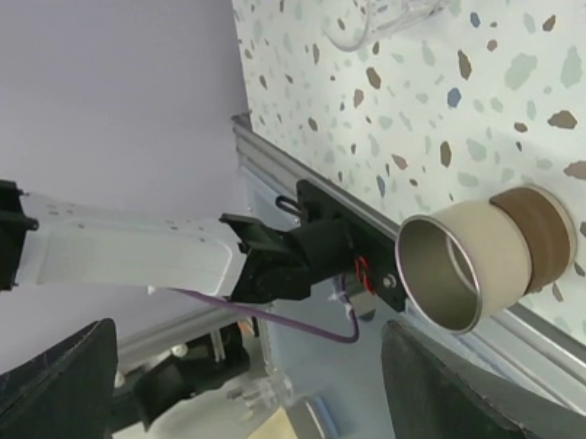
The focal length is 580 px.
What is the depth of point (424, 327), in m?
0.539
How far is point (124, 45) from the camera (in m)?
0.707
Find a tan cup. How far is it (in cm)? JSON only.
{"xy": [470, 257], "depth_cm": 31.9}
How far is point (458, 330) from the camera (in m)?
0.353
